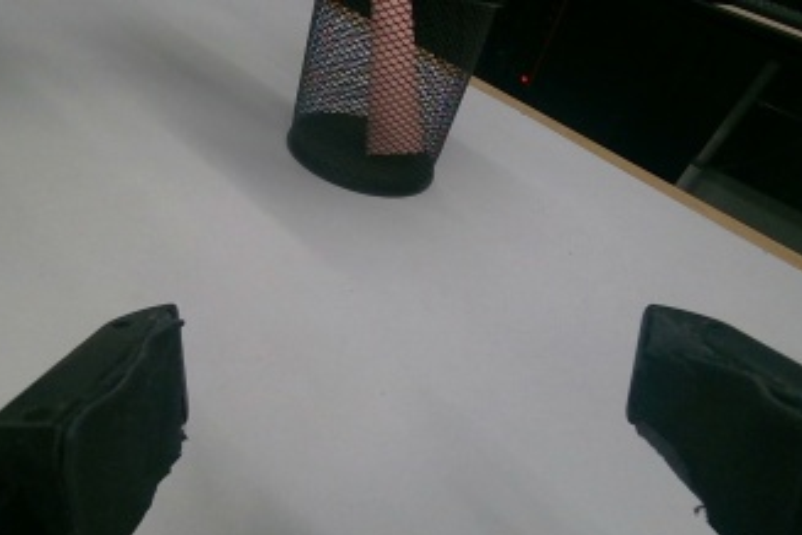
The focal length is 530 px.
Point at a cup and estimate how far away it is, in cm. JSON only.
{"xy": [334, 111], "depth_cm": 24.9}
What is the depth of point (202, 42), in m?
0.367
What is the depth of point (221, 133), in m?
0.276
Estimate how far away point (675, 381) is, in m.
0.084
